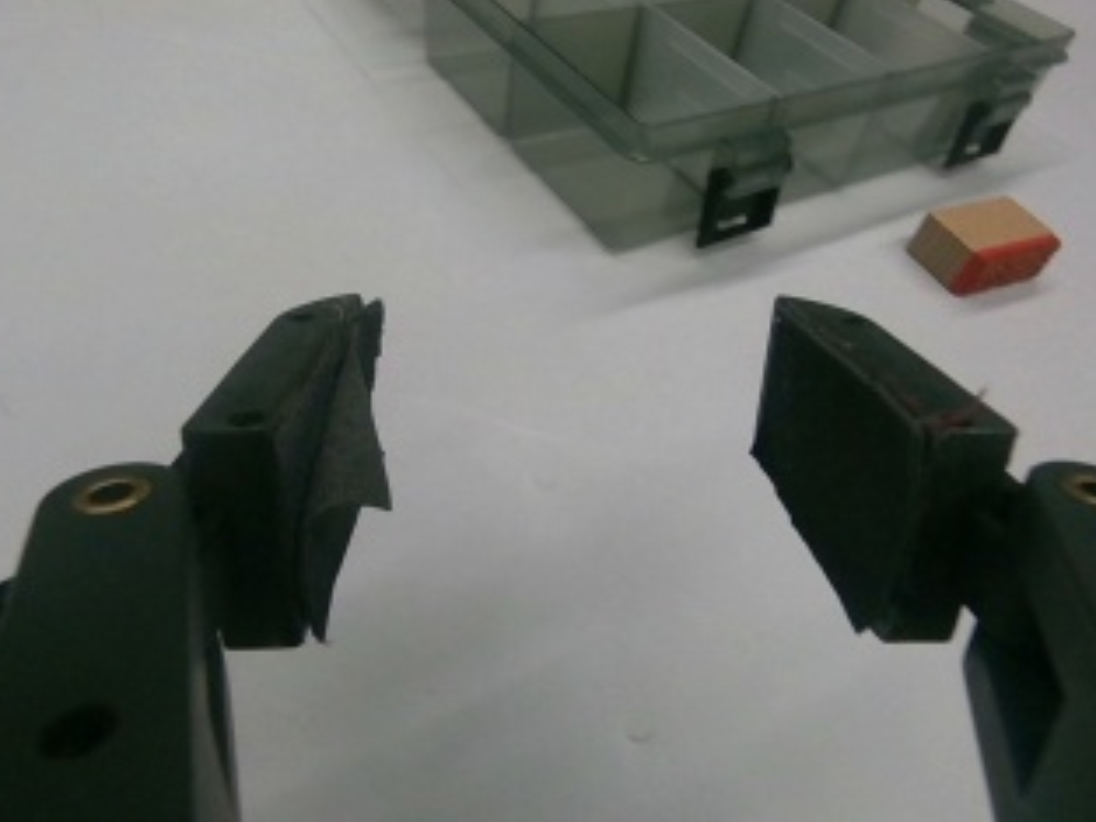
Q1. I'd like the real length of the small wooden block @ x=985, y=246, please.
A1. About 0.039 metres, I think.

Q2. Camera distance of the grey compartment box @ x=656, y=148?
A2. 0.193 metres.

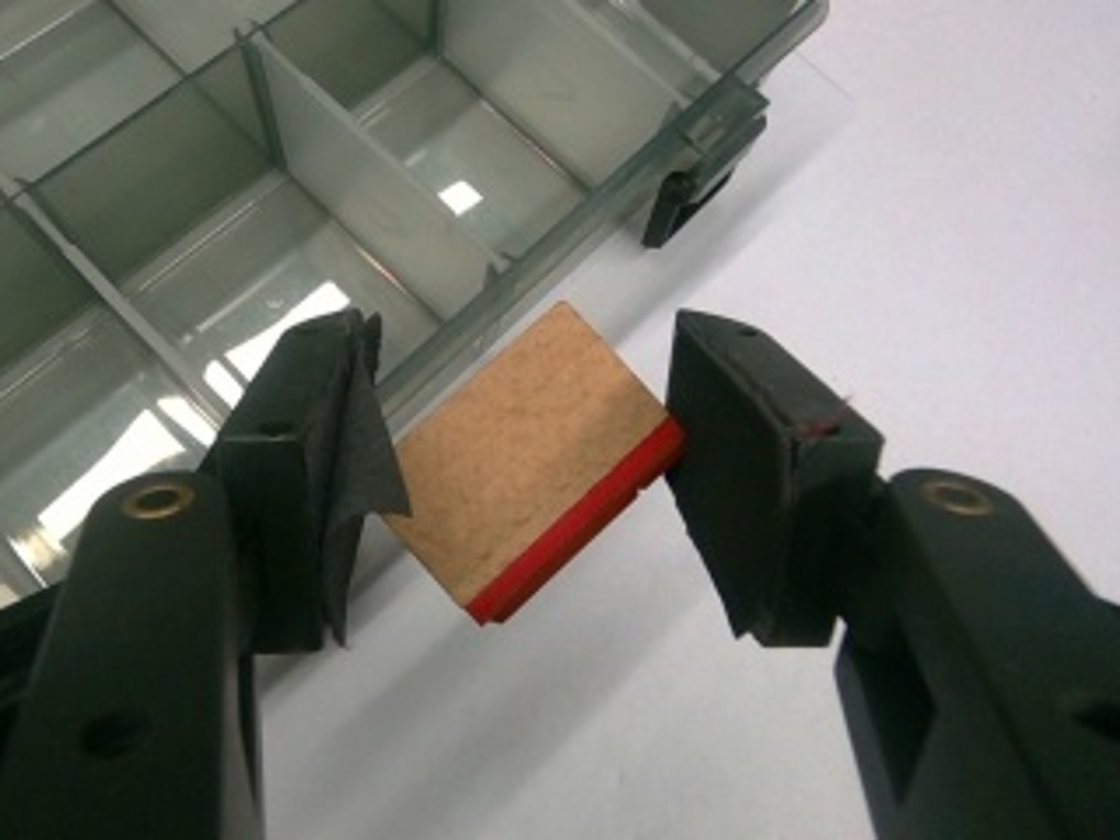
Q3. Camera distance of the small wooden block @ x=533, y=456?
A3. 0.087 metres.

